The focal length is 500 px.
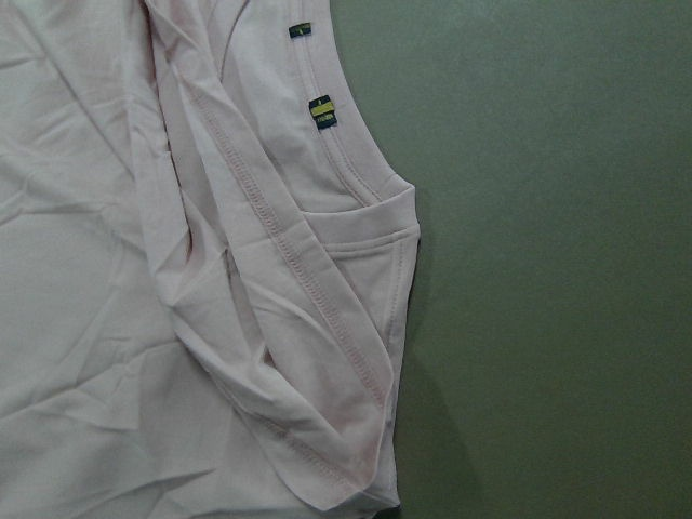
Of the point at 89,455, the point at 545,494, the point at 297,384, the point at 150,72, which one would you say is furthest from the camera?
the point at 150,72

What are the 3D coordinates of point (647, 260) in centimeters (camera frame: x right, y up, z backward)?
(13.2, -0.1, -22.0)

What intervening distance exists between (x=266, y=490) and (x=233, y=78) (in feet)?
0.71

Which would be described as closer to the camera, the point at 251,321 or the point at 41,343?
the point at 251,321

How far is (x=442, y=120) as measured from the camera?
0.818 feet

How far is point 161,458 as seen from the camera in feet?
0.85

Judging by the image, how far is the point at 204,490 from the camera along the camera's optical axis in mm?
251

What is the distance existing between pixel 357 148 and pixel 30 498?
259 mm

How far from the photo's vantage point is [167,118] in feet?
0.94

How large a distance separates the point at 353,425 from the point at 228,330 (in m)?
0.08

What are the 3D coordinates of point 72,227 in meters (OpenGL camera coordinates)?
(-0.159, 0.018, -0.290)

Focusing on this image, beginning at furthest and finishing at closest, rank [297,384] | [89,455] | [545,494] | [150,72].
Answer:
[150,72], [89,455], [297,384], [545,494]

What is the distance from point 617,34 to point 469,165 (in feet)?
0.30

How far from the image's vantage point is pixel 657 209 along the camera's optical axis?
8.70 inches

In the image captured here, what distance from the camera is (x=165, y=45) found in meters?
0.29

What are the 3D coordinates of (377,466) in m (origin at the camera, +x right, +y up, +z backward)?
(0.014, -0.097, -0.233)

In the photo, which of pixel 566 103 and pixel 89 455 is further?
pixel 89 455

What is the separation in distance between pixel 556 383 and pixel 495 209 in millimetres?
83

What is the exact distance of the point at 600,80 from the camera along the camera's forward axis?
23.4 centimetres

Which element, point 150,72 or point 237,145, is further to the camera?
point 150,72

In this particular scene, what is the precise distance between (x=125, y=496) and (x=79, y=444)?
39 mm

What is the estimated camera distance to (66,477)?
0.883ft

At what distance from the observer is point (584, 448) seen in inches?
8.50
